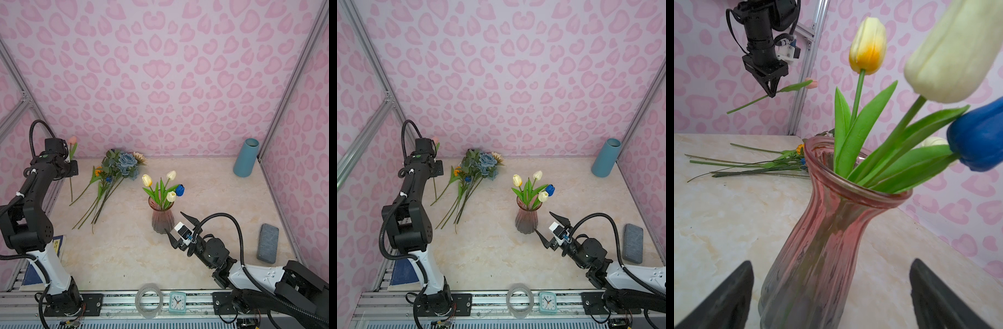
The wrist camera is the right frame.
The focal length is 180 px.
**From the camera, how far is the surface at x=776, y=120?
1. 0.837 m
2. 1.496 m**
1.

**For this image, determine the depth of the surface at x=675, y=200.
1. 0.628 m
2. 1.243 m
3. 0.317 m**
3.

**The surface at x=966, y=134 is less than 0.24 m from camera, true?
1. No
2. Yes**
2.

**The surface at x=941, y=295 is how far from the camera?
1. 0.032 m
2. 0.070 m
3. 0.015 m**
2.

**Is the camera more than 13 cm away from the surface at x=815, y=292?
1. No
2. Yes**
2.

